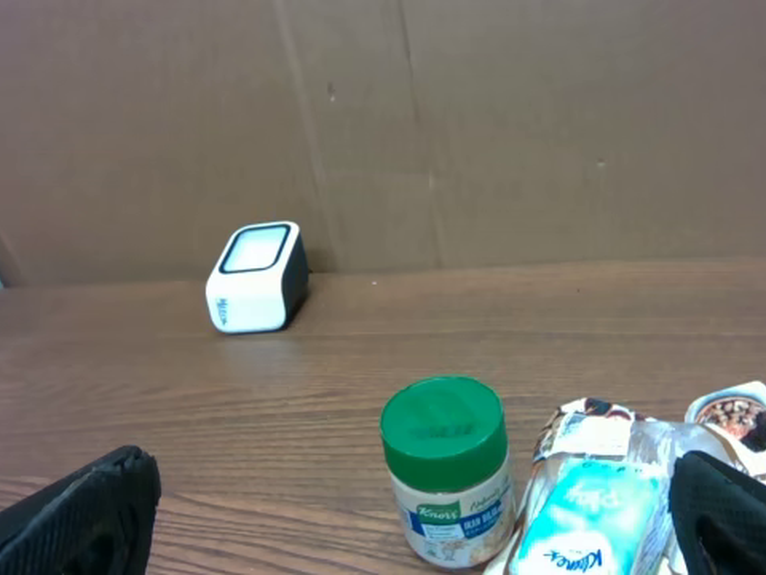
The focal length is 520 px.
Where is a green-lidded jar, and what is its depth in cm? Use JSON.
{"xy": [446, 468], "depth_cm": 24.3}
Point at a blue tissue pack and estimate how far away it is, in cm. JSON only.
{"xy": [589, 515], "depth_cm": 22.2}
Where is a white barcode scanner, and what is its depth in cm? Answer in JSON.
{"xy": [259, 275], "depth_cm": 55.9}
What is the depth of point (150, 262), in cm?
79.6
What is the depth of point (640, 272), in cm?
56.2
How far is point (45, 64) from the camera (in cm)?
68.8
